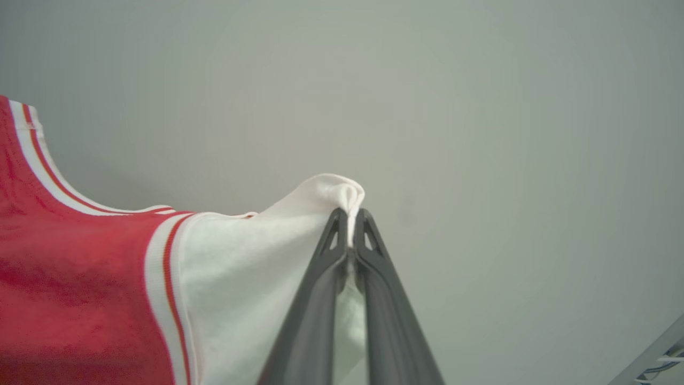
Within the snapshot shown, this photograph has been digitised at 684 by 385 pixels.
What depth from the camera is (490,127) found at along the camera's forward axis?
314 millimetres

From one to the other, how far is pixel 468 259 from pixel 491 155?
143 mm

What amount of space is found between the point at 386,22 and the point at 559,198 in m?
0.31

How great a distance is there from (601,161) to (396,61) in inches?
11.20

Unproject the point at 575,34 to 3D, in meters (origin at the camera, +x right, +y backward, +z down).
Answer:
(0.273, -0.290, -0.182)

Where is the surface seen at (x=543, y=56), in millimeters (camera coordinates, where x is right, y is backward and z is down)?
(237, -297, -156)

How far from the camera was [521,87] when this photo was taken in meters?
0.30

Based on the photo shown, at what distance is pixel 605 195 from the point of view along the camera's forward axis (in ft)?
1.06

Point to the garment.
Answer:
[69,284]

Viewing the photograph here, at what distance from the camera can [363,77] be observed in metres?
0.31

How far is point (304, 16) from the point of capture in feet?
0.98

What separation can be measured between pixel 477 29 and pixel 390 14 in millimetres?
101

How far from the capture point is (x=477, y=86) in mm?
306

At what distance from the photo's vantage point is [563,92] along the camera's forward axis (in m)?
0.30

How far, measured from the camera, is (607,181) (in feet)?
1.05

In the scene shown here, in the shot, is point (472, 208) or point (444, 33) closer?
point (444, 33)
